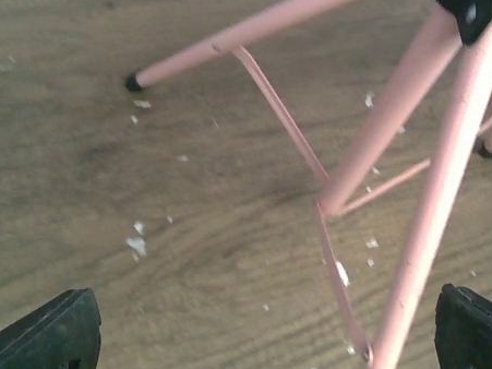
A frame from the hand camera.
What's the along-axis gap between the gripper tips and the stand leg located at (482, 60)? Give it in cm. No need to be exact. 8
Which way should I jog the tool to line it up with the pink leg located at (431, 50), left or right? right
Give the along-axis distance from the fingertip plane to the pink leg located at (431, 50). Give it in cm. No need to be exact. 12
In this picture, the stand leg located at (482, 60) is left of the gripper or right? right
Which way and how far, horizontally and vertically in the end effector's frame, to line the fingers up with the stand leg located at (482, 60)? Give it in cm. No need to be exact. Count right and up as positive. 8, 4
